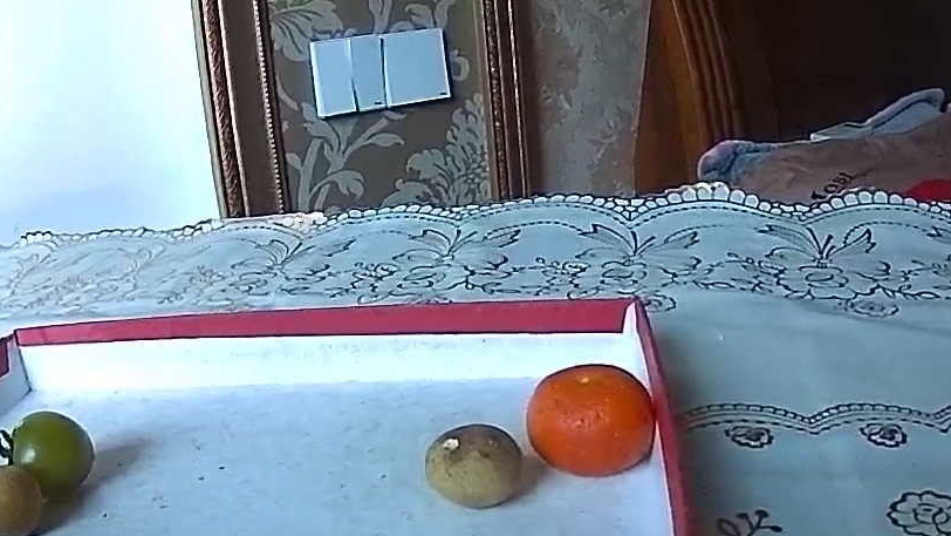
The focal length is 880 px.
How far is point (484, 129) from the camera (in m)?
1.083
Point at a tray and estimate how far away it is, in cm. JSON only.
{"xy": [261, 445], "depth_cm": 34.0}
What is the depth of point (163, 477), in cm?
32.5
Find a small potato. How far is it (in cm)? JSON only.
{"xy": [476, 466], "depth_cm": 27.6}
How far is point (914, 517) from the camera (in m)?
0.260
